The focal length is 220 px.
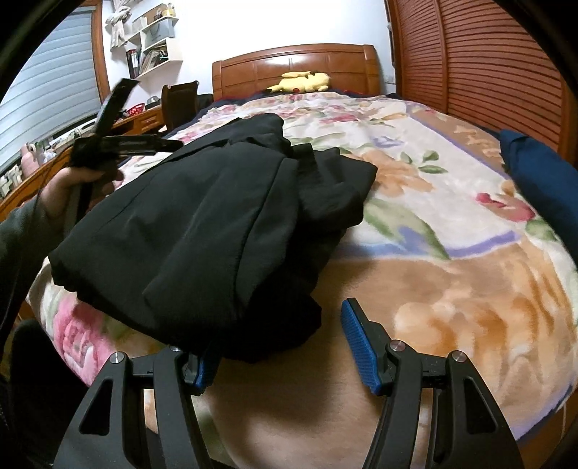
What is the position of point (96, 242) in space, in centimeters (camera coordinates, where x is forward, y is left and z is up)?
(8.4, 10.0, 0.1)

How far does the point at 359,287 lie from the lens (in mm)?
136

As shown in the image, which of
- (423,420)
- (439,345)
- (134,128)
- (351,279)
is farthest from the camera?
(134,128)

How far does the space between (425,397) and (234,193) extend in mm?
129

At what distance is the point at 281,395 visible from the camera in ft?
0.294

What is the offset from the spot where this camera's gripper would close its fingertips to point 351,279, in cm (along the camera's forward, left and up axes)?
(1.2, -3.6, 1.4)

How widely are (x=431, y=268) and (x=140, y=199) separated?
0.187 metres

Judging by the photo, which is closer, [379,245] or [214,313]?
[214,313]

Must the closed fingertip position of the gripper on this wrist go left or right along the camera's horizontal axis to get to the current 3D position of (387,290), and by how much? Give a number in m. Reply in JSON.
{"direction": "right", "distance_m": 0.057}

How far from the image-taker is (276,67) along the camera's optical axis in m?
1.340

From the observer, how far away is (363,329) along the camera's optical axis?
88 millimetres

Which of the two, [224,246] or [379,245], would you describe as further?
[379,245]

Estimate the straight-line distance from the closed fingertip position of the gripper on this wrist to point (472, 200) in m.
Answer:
0.222

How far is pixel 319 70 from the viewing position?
4.393 feet

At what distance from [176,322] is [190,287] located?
0.014 m

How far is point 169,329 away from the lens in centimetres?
6.9

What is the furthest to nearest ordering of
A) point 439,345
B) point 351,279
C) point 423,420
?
point 351,279, point 439,345, point 423,420

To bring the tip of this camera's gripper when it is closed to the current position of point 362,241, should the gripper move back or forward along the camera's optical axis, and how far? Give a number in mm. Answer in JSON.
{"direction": "forward", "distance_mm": 38}

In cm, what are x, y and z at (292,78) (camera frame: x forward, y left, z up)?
(134.6, 0.8, 120.8)

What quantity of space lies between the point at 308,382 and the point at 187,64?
215.7 centimetres

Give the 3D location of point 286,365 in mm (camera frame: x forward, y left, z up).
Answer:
(102, 3, -60)

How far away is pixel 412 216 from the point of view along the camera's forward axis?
0.596ft

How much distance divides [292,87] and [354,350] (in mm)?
1681

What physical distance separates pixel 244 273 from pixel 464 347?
12.0 centimetres

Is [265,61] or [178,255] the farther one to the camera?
[265,61]

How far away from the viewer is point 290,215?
3.68 inches

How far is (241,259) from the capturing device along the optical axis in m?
0.078
